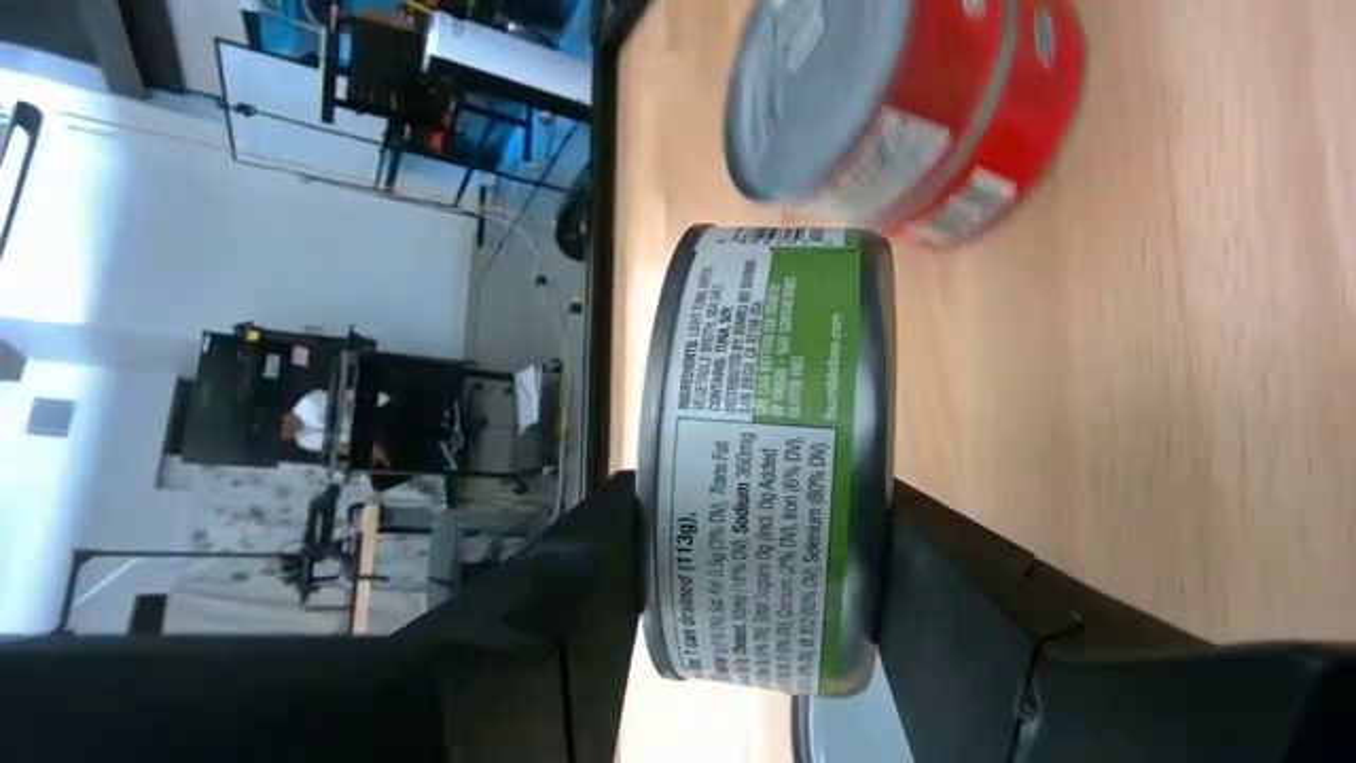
| deeper object, the green-labelled tin seen at (768,460) vs the red tin seen at (933,107) | the red tin |
| the green-labelled tin seen at (768,460) width | 3.1 centimeters |
| the green-labelled tin seen at (768,460) major axis length | 6.3 centimeters |
